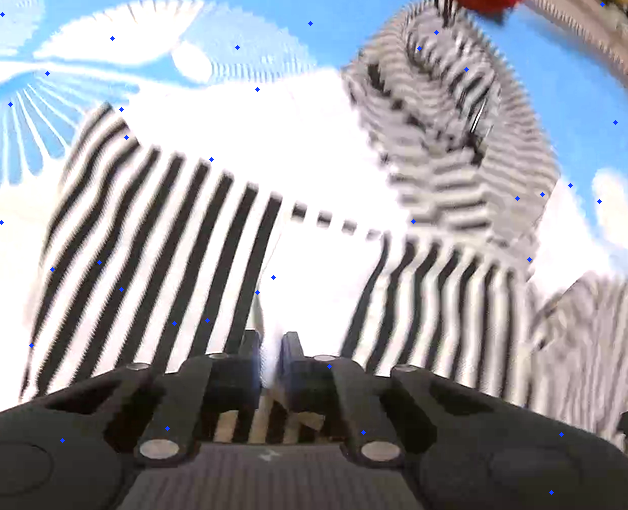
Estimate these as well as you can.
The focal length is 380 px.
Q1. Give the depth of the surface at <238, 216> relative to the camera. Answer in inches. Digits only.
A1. 8.2

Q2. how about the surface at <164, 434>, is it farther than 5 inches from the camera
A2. no

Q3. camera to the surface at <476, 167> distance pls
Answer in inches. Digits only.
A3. 10.5

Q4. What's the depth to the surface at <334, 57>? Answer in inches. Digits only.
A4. 12.8

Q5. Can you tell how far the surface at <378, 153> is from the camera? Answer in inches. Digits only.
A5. 10.3

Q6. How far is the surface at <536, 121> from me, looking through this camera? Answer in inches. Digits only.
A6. 12.9

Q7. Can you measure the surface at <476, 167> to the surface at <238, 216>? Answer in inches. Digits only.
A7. 7.3

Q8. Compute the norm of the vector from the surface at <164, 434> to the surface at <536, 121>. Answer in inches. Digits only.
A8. 16.2

